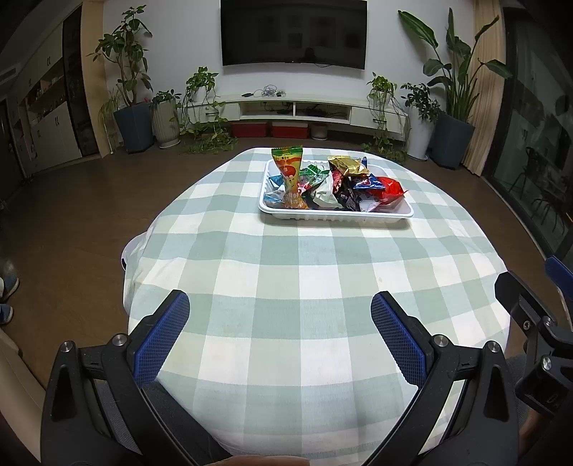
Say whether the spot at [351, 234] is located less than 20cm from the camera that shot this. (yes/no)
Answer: No
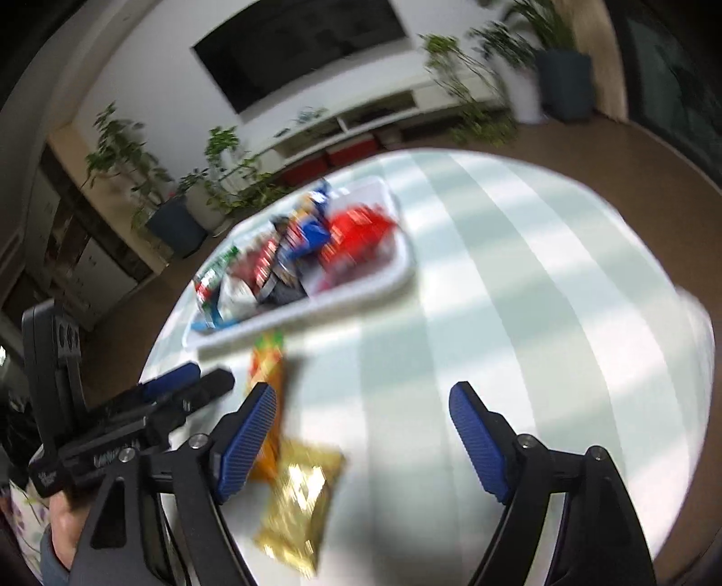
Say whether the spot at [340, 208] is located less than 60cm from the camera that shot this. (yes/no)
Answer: Yes
